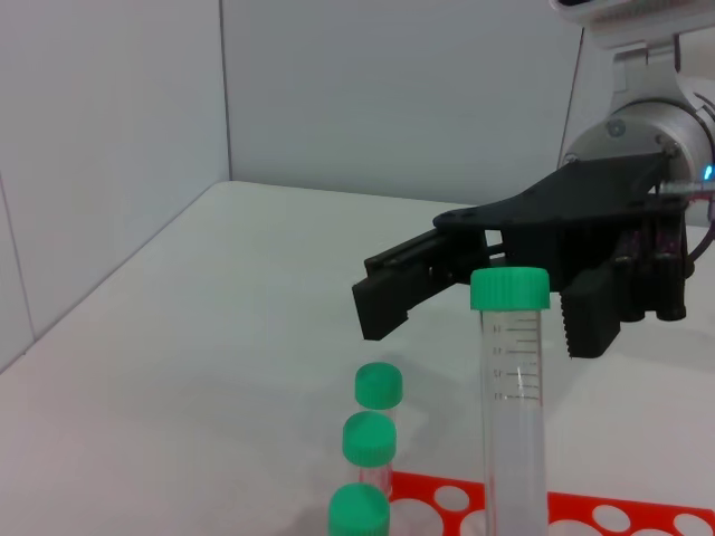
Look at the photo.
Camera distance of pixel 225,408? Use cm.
~45 centimeters.

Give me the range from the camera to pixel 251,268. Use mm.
~616 millimeters.

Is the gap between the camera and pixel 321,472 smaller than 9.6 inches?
No.

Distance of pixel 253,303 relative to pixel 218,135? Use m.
~0.29 meters.

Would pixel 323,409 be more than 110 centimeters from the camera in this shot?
No.

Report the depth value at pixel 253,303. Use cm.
~56 centimeters.

